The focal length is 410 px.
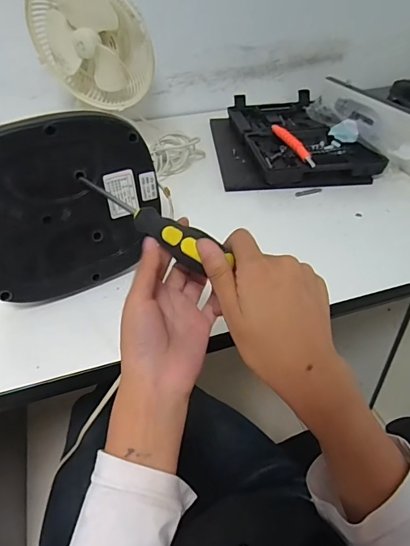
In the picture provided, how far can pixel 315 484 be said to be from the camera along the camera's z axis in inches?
12.41

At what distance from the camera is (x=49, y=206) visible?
422 millimetres

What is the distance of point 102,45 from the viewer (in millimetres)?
636

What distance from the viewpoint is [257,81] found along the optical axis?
0.998 meters

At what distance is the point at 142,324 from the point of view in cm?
29.2

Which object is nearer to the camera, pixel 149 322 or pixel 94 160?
pixel 149 322

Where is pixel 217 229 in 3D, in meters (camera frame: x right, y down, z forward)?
(0.020, -0.069, 0.651)

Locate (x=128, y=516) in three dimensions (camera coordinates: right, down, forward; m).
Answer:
(-0.048, 0.155, 0.260)

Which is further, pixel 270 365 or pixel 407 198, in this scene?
pixel 407 198

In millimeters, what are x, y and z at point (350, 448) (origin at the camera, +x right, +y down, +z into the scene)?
(94, 114, 264)

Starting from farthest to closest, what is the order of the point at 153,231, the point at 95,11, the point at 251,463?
the point at 95,11 → the point at 251,463 → the point at 153,231

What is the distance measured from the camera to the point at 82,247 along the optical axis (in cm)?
46.0

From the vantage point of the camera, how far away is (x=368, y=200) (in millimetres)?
637

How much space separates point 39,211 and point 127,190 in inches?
3.83

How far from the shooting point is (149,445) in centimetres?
27.7

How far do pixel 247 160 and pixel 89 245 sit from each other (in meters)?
0.377

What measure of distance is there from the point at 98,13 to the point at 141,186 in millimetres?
326

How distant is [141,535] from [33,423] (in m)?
1.018

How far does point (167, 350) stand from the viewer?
0.294m

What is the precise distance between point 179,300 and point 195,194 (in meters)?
0.373

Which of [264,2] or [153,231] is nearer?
[153,231]

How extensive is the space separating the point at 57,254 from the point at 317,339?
303 mm

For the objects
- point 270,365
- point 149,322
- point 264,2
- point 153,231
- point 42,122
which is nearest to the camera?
point 270,365
